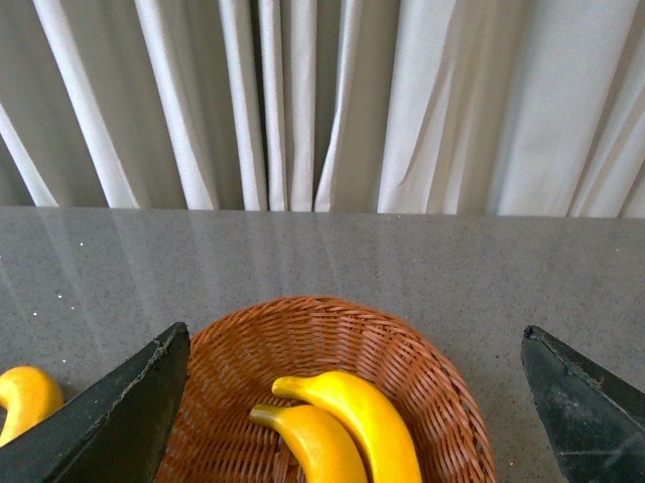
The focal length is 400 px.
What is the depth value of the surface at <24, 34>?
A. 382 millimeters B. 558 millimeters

B.

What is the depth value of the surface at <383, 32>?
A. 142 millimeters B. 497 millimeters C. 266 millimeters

B.

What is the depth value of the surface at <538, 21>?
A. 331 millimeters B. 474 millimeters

B.

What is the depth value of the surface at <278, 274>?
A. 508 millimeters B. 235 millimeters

A.

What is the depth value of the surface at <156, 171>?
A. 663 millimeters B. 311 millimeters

A.

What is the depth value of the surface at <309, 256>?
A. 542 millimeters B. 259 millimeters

A.

